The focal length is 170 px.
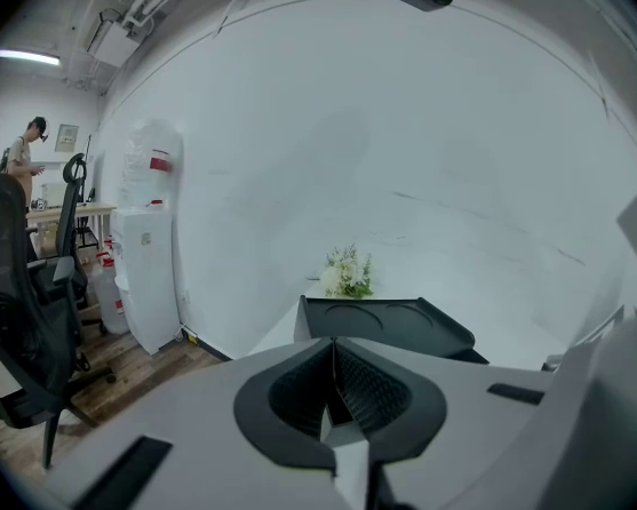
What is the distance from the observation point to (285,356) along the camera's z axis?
3.27 inches

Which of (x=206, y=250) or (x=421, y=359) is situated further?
(x=206, y=250)

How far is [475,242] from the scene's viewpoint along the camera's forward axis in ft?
1.36

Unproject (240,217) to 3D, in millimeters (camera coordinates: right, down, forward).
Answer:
(-312, -148, 662)

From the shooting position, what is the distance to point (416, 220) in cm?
46.7

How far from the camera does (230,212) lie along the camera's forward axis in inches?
26.57

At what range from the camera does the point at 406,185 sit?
45.8 centimetres

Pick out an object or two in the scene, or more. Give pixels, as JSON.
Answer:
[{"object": "black office chair", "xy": [14, 320]}, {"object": "person", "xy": [23, 154]}]

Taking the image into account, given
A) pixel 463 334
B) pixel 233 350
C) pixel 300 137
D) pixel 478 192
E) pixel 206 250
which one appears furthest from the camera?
pixel 233 350

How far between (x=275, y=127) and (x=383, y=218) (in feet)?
1.69

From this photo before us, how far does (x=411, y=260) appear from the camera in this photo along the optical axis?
49.2cm

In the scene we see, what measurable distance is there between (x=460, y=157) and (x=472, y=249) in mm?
293

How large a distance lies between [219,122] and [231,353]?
3.886 ft

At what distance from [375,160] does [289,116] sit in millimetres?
357

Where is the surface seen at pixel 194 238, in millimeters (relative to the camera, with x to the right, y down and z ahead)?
(-621, -83, 780)

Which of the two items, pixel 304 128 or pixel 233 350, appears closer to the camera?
pixel 304 128

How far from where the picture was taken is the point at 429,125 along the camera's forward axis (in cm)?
39.7

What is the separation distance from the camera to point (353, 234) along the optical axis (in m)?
0.54
